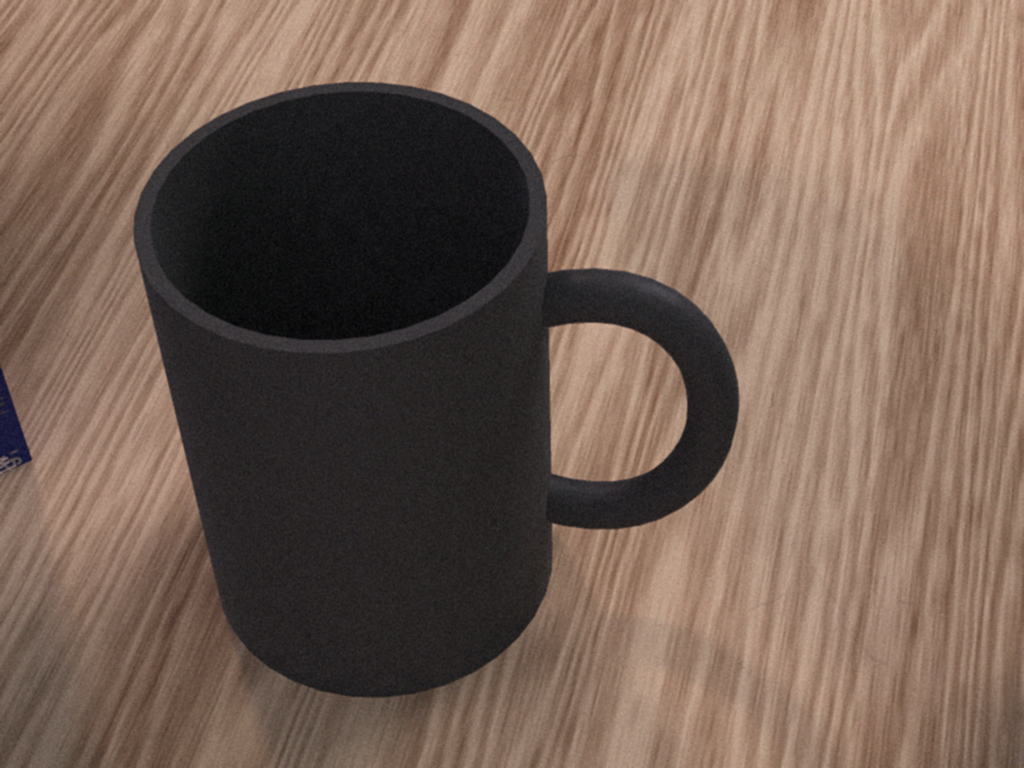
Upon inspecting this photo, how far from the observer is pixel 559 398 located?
41.9cm

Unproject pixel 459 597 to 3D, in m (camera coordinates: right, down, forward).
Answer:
(-0.010, 0.042, 0.346)

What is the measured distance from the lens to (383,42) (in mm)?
520

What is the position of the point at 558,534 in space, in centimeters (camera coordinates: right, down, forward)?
(1.0, 3.3, 39.1)

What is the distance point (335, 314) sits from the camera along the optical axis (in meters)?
0.380

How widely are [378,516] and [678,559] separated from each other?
0.292 ft

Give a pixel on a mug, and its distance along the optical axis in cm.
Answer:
(401, 436), 30.7 cm

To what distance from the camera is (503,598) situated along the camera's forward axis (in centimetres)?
35.7

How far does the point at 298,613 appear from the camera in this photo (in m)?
0.346

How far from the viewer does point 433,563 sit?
33.5cm

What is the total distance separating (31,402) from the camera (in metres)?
0.423

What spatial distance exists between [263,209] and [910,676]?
0.530 feet

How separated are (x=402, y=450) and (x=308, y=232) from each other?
71mm

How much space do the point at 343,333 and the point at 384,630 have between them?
0.234ft

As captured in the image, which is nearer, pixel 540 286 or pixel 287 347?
pixel 287 347

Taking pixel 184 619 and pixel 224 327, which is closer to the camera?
pixel 224 327

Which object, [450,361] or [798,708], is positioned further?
[798,708]

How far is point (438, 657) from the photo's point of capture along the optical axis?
35.6 centimetres
